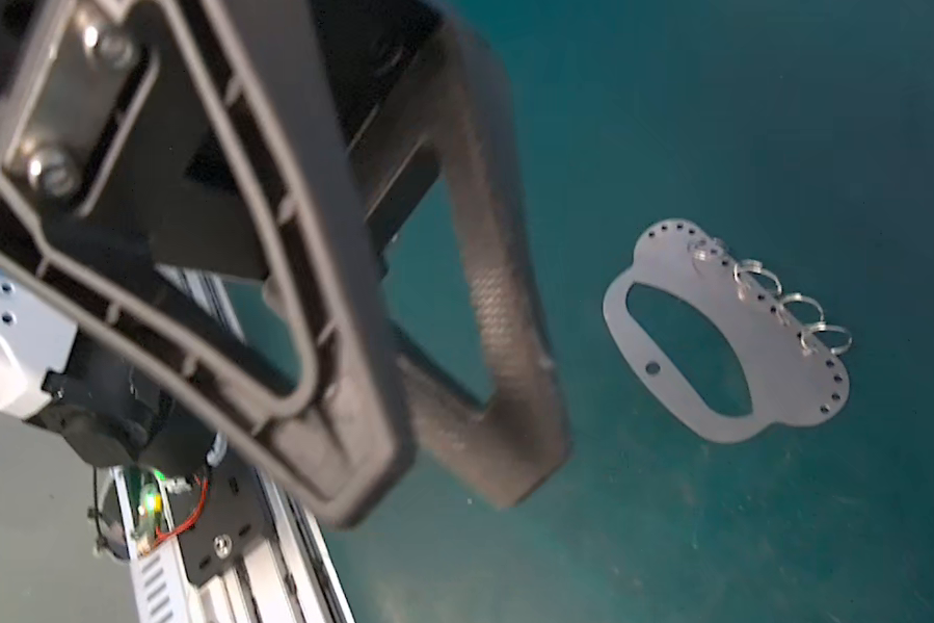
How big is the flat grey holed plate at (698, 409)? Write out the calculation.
Physical size ≈ 14.0 cm
Edges: (619, 275), (830, 419)
Size in the image = √((830 − 619)² + (419 − 275)²) = 255 px
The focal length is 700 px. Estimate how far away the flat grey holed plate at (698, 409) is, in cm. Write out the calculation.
Depth = focal length × physical size ÷ size in the image = 700 × 14.0 ÷ 255 = 38.4 cm
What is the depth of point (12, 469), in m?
0.642
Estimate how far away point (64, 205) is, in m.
0.108
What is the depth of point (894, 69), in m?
0.429
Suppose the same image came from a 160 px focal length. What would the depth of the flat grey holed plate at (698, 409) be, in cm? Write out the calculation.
Depth = focal length × physical size ÷ size in the image = 160 × 14.0 ÷ 255 = 8.8 cm
